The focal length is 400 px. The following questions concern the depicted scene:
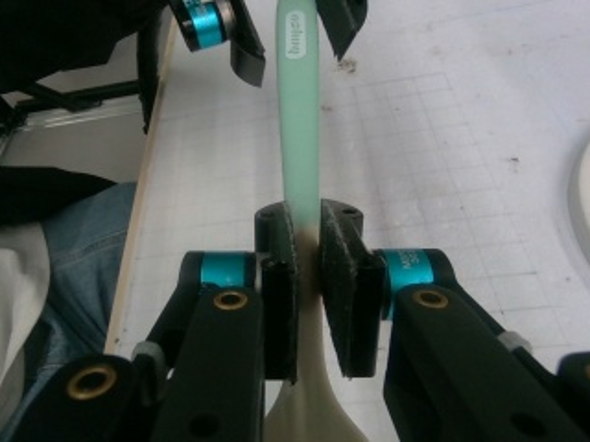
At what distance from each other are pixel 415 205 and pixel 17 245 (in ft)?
1.117

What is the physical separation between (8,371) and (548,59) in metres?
0.468

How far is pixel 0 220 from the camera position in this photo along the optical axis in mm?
351

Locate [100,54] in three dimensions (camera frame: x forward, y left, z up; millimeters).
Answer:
(328, 166, 142)

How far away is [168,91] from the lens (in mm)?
368

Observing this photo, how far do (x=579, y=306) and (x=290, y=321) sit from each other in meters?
0.197

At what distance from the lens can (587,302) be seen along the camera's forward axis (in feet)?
0.696

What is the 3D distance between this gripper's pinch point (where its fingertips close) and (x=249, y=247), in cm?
14.7

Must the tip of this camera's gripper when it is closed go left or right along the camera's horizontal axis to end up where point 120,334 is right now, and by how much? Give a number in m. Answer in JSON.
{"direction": "left", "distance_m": 0.106}

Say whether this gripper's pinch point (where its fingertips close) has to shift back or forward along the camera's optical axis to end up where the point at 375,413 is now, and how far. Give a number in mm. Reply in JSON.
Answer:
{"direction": "forward", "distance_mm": 82}

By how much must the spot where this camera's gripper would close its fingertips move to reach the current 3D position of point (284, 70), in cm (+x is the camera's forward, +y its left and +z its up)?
(0.1, 0.3, 4.9)

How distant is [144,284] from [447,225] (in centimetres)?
19.2

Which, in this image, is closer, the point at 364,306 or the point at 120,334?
the point at 364,306

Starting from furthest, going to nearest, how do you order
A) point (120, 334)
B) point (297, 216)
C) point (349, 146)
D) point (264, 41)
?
1. point (264, 41)
2. point (349, 146)
3. point (120, 334)
4. point (297, 216)

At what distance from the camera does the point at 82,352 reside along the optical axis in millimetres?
310

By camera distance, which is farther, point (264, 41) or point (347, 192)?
point (264, 41)

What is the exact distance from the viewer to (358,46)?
0.362 metres

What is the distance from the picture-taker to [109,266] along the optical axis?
0.350 meters

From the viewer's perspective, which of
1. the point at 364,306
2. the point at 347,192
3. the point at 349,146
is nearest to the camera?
the point at 364,306

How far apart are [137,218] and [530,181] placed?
0.262m

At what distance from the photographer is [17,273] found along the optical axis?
1.032ft

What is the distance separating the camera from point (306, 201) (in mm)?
100

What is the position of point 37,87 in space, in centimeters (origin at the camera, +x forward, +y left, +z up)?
(141.1, 95.7, 49.8)

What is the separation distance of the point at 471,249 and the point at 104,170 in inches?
50.37

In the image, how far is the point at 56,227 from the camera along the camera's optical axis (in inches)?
14.74

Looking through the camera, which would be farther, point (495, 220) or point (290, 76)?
point (495, 220)

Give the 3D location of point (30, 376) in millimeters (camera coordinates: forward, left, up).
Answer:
(294, 205, -121)
